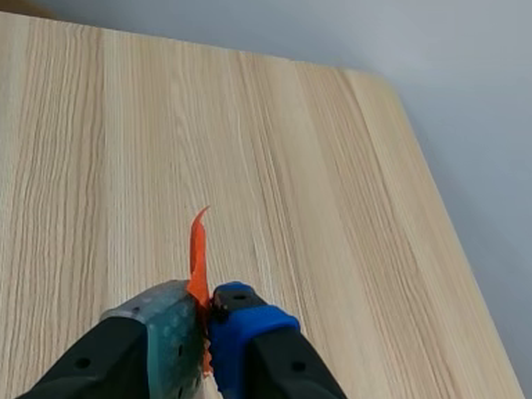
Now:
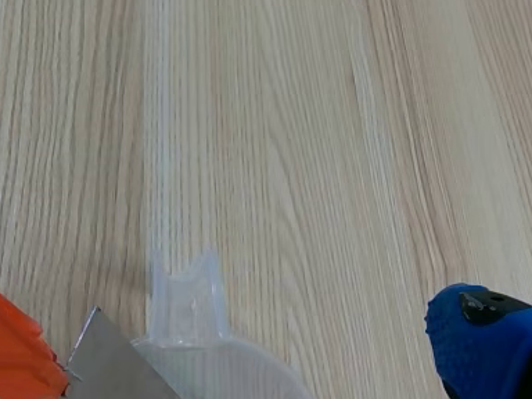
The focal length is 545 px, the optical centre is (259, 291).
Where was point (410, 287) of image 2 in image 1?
hidden
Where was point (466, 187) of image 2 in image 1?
[336, 323]
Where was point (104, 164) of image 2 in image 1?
[81, 320]
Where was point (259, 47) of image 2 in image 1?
[188, 233]
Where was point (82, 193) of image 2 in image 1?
[66, 341]
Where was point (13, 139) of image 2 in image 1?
[17, 305]
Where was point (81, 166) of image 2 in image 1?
[65, 323]
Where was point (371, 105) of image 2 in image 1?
[268, 269]
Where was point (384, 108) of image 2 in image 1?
[277, 271]
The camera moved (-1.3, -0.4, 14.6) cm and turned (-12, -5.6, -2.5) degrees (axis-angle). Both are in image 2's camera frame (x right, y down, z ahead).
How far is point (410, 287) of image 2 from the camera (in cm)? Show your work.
Same point in image 1: hidden, so can't triangulate
Estimated depth: about 32.4 cm
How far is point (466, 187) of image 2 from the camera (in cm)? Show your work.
Same point in image 1: (336, 323)
Lens distortion: small
Corrected for the turn = (336, 323) rotated by (12, 5.6, 2.5) degrees = (393, 212)
Disparity in x = 393 - 466 = -73 px
Pixels from centre = 393 - 259 = 134 px
Depth = (focal length * move right - pixels from centre * move ahead) / disparity = (545 * (-1.3) - 134 * 14.6) / (-73) = (-708.5 - 1956.4) / (-73) = -2664.9 / (-73) = 36.5 cm
